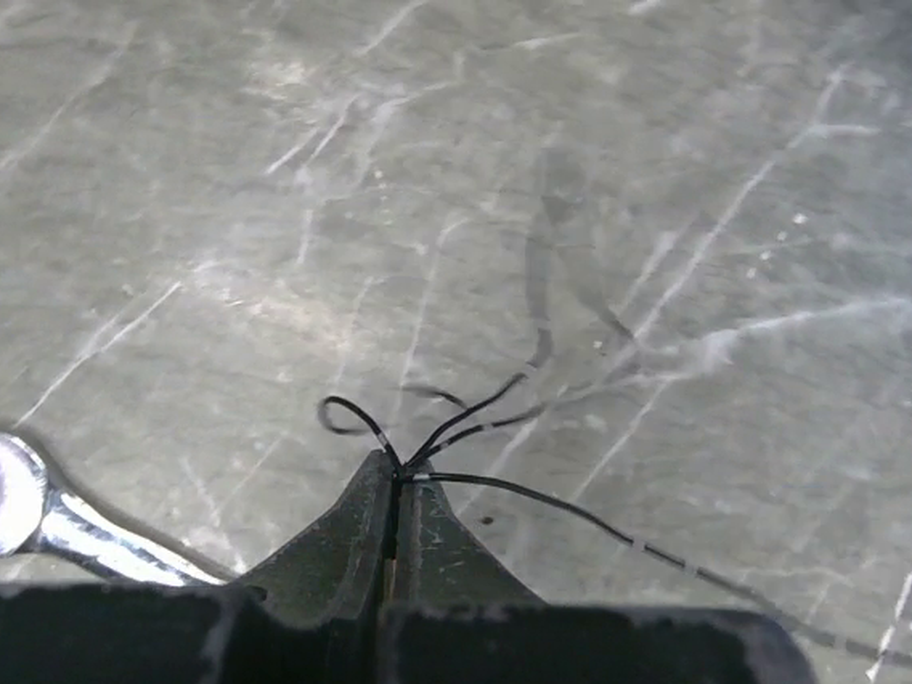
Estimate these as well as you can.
Prompt: Give me the side offset to the steel wrench, measured from the fingertips. In mm, please. Roughly is fine.
Response: left by 128 millimetres

Prompt: Determine the axial distance between the fingertips and the steel wrench. In mm, please. Roughly is fine.
Response: around 31 millimetres

